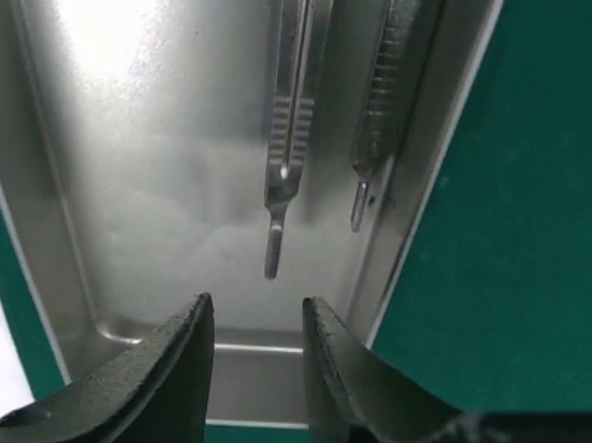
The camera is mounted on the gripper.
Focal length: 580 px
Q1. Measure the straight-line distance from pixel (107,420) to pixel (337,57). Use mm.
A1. 91 millimeters.

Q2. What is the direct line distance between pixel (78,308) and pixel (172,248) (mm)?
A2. 39 millimeters.

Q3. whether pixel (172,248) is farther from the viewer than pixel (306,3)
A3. Yes.

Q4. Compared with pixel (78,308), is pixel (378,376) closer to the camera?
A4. Yes.

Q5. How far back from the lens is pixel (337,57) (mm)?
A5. 130 millimeters.

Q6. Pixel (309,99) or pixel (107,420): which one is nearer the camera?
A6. Pixel (107,420).

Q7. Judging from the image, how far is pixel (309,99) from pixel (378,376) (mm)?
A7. 70 millimeters.

